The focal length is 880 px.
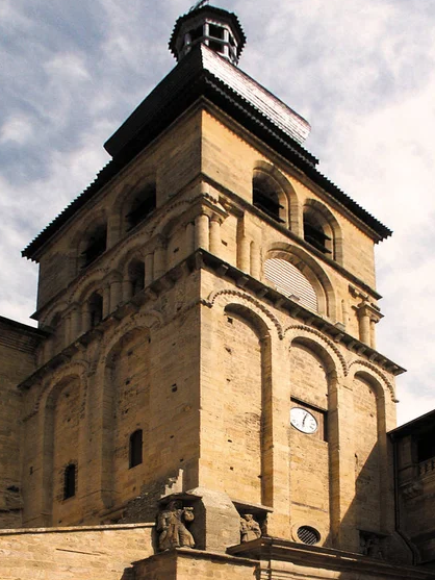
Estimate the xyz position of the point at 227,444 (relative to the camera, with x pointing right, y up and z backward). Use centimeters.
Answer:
(22, -337, -1924)

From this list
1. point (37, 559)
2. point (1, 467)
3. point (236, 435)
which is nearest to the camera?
point (37, 559)

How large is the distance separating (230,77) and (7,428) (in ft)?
42.2

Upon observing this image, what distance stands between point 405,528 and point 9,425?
1101cm

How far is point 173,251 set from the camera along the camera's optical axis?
22.4m

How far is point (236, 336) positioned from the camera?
20.9 metres

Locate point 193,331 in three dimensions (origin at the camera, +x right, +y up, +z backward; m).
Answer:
(-0.55, -0.94, -19.94)

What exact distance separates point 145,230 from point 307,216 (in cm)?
560

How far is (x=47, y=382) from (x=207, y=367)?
22.4ft

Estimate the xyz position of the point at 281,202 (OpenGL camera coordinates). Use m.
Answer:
(1.86, 2.54, -25.61)

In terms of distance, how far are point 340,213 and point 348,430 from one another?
307 inches

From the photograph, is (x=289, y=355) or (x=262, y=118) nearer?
(x=289, y=355)

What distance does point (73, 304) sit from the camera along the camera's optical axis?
83.9 feet

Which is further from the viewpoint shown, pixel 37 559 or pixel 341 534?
pixel 341 534

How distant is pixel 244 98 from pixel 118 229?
5.26 metres

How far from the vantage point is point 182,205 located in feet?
74.4

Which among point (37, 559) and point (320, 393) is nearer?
point (37, 559)

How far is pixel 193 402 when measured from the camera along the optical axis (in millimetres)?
18995

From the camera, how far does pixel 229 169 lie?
23.7 metres

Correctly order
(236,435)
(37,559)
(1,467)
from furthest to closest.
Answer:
1. (1,467)
2. (236,435)
3. (37,559)

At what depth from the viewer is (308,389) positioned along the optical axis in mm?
22058

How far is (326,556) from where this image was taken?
713 inches

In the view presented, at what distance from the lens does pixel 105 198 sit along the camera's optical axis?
26.7m
